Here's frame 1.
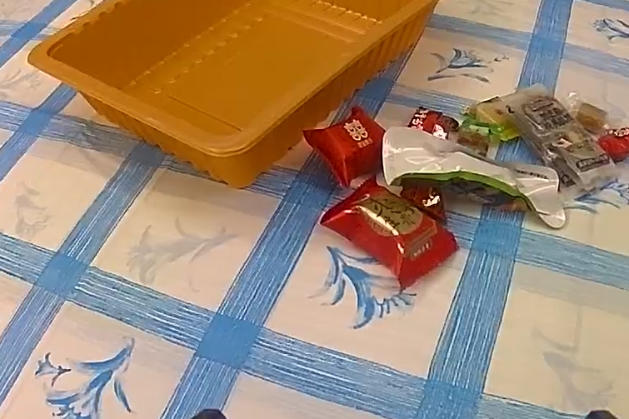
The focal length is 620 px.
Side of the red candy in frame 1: right.
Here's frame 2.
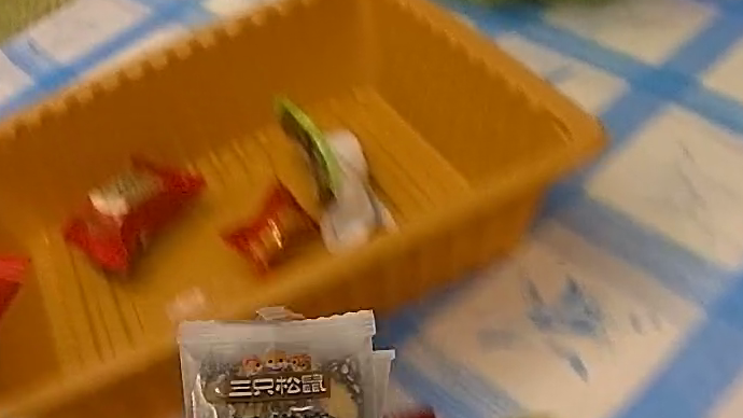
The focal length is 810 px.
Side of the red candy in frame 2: left.
